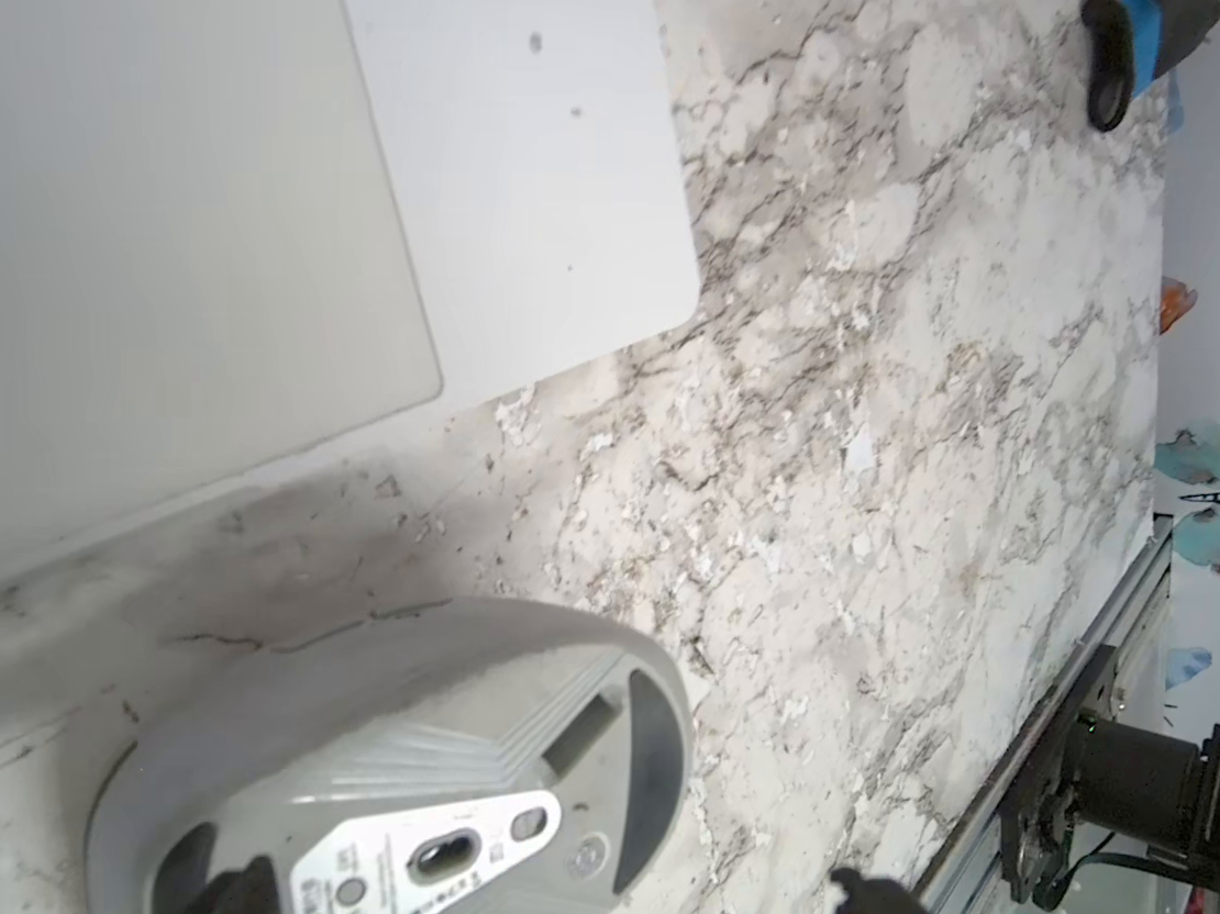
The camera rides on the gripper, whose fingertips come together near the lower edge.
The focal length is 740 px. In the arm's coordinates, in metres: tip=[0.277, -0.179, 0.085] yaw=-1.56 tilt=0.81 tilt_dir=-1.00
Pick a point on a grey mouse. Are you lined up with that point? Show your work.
Grey mouse: pixel (399, 824)
Where the gripper would land if lowered vertically: (435, 825)
Offset right in the picture ≈ -0.005 m
Offset up in the picture ≈ 0.001 m
Picture right, in the arm's axes = (cos(yaw), sin(yaw)) = (cos(-1.56), sin(-1.56)) = (0.011, -1.000)
Picture up, in the arm's axes = (-sin(yaw), cos(yaw)) = (1.000, 0.011)
Move = offset right × picture right + offset up × picture up = -0.005 × (0.011, -1.000) + 0.001 × (1.000, 0.011) = (0.001, 0.005) m
Goal = tip + move = (0.277, -0.179) + (0.001, 0.005) = (0.278, -0.174) m
Distance to move = √(0.001² + 0.005²) = 0.005 m
Lined up (within 0.02 m)? 0.005 < 0.02, so yes
